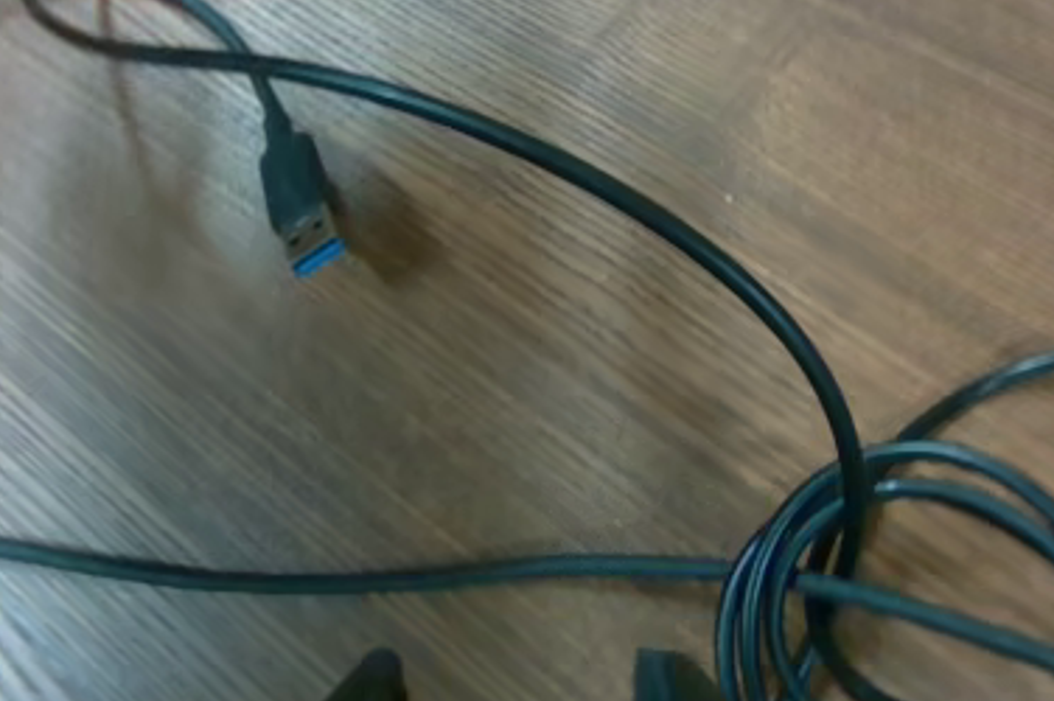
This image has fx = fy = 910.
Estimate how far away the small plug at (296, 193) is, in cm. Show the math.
Actual size ≈ 1.5 cm
Opposite edges: (264, 199), (330, 187)
Size in pixels = sqrt((330 - 264)^2 + (199 - 187)^2) = 67 px
Depth = focal length * actual size / size in pixels = 910 * 1.5 / 67 = 20.4 cm
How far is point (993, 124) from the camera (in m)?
0.200
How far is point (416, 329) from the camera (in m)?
0.201
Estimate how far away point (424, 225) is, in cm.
21.0
